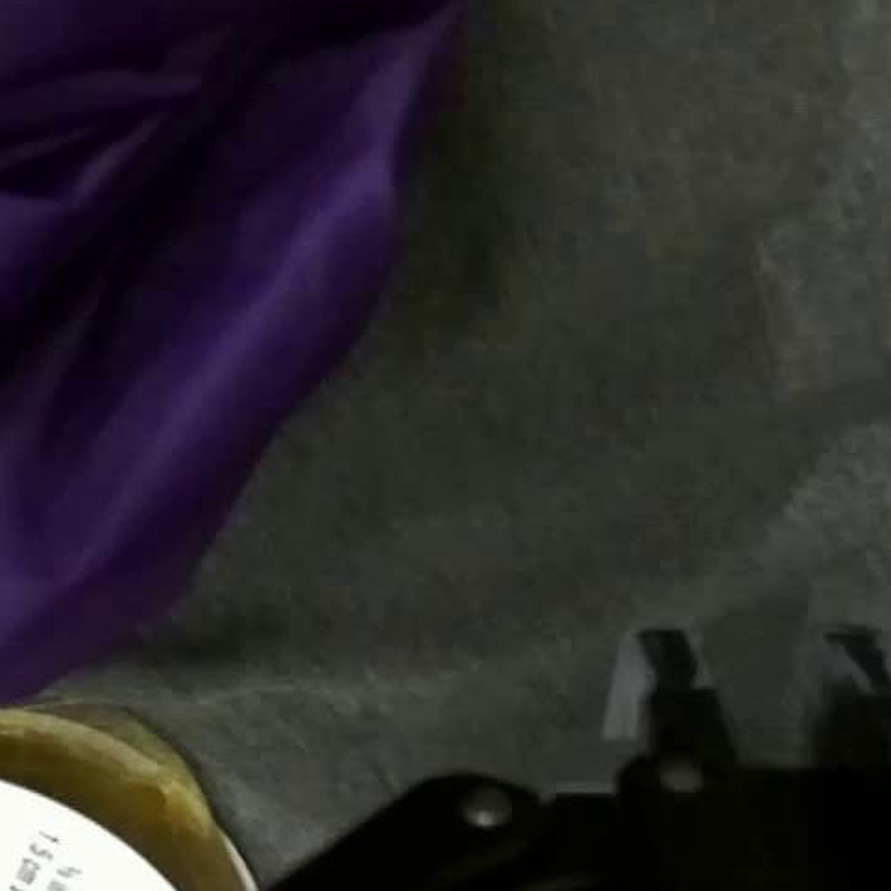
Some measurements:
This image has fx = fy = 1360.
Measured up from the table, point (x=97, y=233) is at 5.7 centimeters.
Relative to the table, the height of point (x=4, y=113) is 6.5 centimeters.
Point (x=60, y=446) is 6.5 centimeters above the table.
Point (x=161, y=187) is 5.1 centimeters above the table.
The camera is 20.9 centimeters above the table.
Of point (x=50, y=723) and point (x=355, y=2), point (x=50, y=723) is lower.
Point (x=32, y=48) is 6.9 centimeters above the table.
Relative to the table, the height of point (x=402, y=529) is 0.0 centimeters.
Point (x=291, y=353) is 5.6 centimeters above the table.
